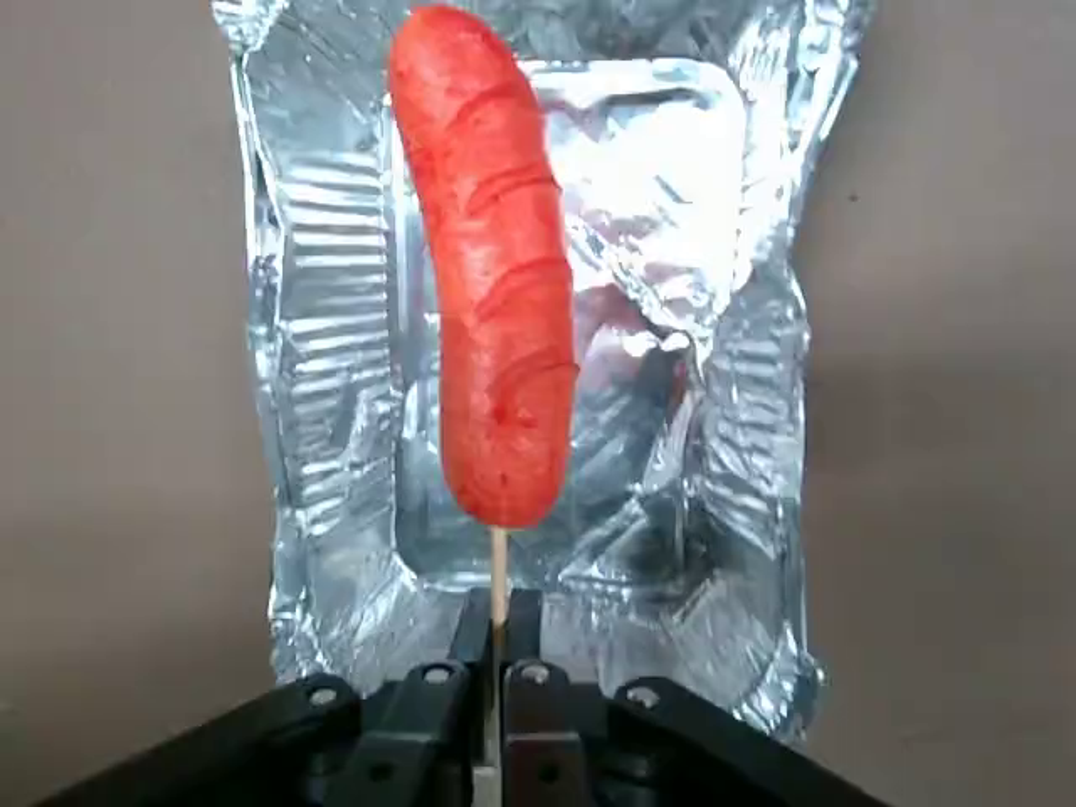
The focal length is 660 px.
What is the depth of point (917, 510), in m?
0.203
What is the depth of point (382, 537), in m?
0.214
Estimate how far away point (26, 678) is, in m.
0.266
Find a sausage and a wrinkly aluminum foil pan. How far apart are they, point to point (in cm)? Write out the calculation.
Sausage: at (464, 105), depth ~ 9.9 cm
Wrinkly aluminum foil pan: at (690, 110), depth ~ 17.4 cm
Difference across the image ~ 6.2 cm
Depth difference = 17.4 - 9.9 = 7.5 cm
Distance = sqrt(difference across the image**2 + depth difference**2) = sqrt(6.2**2 + 7.5**2) = 9.7 cm
